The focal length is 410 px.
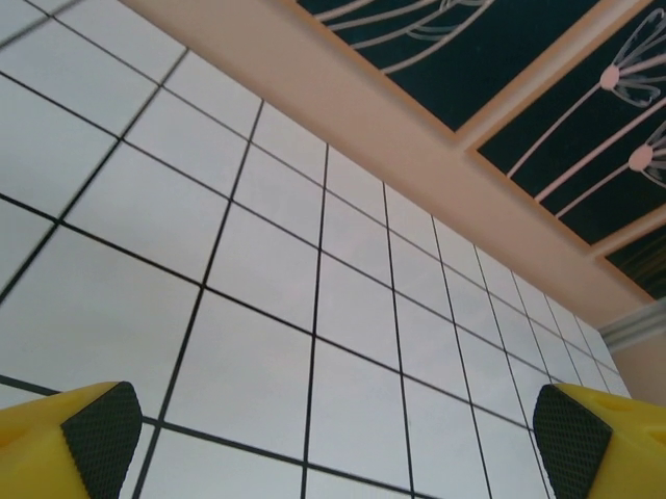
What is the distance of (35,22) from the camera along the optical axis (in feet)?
1.127

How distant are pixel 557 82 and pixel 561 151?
10.6 centimetres

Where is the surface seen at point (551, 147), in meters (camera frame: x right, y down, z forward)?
(0.302, -0.144, 0.561)

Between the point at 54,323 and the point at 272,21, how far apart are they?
38.4cm

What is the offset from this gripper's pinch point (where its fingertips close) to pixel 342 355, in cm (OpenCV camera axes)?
(0.9, 5.3, 25.5)

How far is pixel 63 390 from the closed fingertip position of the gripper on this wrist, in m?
0.185

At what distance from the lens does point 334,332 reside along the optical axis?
0.358 meters

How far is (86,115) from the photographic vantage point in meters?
0.320

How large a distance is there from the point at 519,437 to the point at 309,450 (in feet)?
0.930

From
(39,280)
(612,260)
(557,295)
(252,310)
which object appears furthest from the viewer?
(557,295)

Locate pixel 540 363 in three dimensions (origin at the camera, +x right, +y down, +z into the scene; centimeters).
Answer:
(29.7, 15.8, 57.9)

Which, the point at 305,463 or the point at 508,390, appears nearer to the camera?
the point at 305,463

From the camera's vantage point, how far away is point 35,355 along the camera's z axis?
211mm

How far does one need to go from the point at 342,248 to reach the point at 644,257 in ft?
1.982

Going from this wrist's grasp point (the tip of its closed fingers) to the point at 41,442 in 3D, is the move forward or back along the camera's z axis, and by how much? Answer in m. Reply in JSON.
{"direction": "back", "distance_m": 0.028}

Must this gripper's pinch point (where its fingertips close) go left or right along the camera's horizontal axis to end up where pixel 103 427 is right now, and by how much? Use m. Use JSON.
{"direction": "left", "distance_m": 0.047}

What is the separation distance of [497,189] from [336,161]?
0.840 feet

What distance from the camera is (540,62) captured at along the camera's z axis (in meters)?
0.477

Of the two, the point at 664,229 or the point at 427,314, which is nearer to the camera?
the point at 427,314

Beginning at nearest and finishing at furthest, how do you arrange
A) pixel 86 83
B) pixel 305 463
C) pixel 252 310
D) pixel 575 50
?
pixel 305 463, pixel 252 310, pixel 86 83, pixel 575 50

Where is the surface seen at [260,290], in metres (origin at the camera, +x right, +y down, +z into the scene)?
(-0.057, 0.031, 0.332)

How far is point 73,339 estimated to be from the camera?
0.226m

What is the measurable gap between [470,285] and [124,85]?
480 millimetres

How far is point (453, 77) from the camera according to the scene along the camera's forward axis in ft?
1.619

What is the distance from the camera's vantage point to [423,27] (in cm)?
45.4

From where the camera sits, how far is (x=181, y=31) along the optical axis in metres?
0.462

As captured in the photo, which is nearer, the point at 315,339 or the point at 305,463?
the point at 305,463
